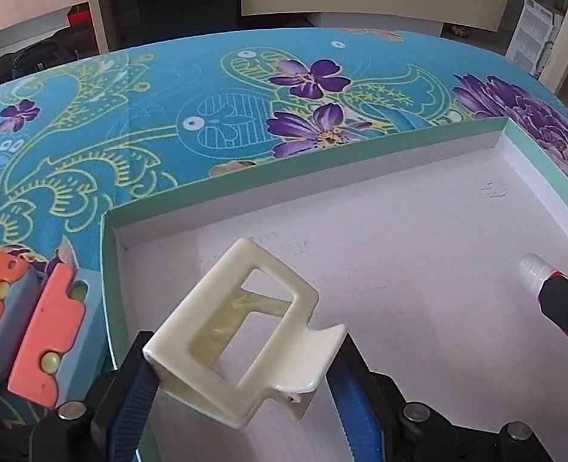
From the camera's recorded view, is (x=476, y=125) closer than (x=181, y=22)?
Yes

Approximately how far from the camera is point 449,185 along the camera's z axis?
0.23 meters

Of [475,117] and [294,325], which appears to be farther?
[475,117]

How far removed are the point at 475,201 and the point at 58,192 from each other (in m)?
0.27

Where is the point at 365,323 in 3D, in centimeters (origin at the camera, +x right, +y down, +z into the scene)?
(3.9, 4.4, 16.9)

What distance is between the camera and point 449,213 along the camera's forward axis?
0.705 feet

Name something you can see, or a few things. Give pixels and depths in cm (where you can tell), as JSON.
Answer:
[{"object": "orange toy", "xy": [15, 324], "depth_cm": 13.9}, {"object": "cream plastic clip", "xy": [241, 330]}, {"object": "blue floral cloth", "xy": [21, 154], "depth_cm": 21.6}]

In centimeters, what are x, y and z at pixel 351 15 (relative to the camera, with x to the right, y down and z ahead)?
(29.0, -84.6, 126.9)

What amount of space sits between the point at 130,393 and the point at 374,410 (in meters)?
0.06

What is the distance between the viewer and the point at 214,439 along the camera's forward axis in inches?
5.18

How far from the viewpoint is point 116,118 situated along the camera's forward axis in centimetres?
24.1

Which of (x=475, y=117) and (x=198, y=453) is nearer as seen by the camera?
(x=198, y=453)

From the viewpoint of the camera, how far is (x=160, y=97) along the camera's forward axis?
257 millimetres

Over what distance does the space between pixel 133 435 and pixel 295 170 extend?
15.3 centimetres

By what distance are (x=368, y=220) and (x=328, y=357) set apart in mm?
118

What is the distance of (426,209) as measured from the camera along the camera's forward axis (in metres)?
0.21

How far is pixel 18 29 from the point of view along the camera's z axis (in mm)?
1033

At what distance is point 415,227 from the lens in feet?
0.68
